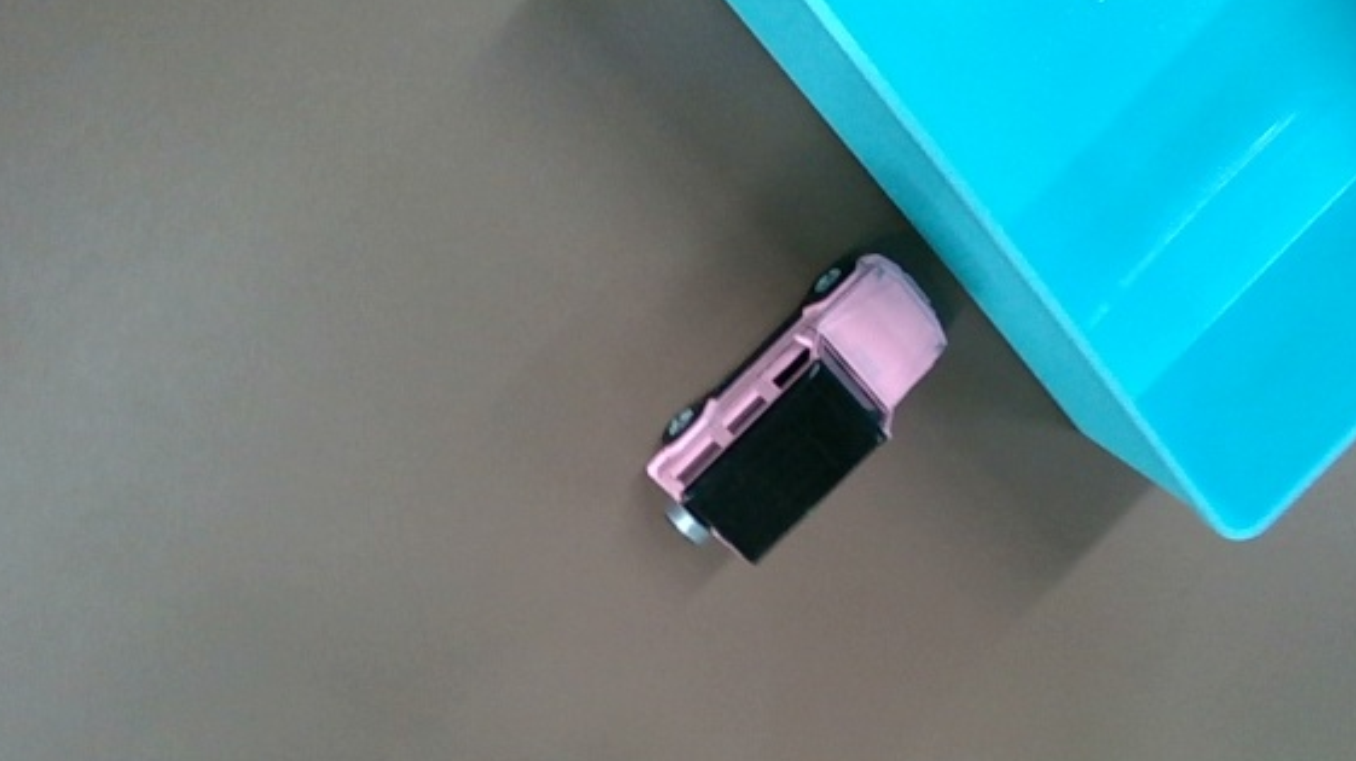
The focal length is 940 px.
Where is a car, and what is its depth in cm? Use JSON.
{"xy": [748, 460], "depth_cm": 34.0}
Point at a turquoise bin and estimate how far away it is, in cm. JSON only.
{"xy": [1221, 170], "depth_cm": 39.9}
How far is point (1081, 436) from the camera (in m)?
0.429
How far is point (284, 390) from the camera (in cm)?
33.1
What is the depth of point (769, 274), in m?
0.364
